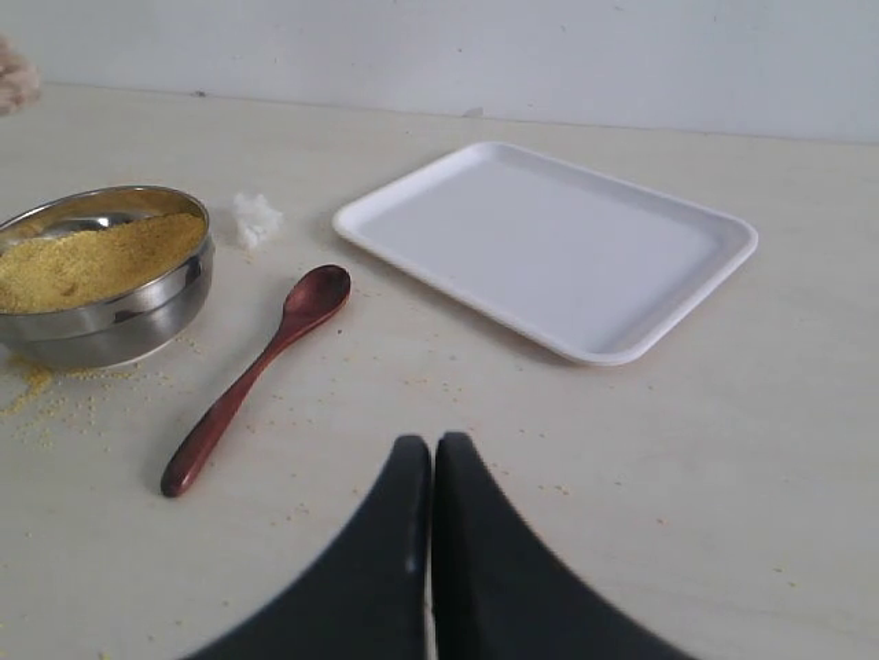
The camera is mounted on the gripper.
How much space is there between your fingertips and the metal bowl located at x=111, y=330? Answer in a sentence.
From the end effector fingertips to the metal bowl located at x=111, y=330 it is 29.8 centimeters.
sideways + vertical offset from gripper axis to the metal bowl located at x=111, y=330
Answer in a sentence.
To center the metal bowl located at x=111, y=330 on the tool axis, the gripper moves 16.9 centimeters to the left and 7.0 centimeters down.
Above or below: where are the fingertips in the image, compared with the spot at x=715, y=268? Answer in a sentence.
In the image, the fingertips are below the spot at x=715, y=268.
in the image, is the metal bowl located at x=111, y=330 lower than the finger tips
No.
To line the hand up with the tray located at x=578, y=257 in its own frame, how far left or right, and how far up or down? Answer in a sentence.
To center the tray located at x=578, y=257 on the tool axis, the gripper moves 10.3 centimeters to the right and 6.4 centimeters down.
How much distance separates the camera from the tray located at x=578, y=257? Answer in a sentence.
The camera depth at the tray located at x=578, y=257 is 46.9 centimeters.
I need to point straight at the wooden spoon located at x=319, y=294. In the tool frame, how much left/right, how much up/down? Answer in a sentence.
The sideways and vertical offset from the gripper's axis to the wooden spoon located at x=319, y=294 is 7.2 centimeters to the left and 7.8 centimeters down.
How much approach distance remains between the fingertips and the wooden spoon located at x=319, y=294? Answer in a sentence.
In the gripper's forward direction, the gap from the tips to the wooden spoon located at x=319, y=294 measures 31.4 centimeters.
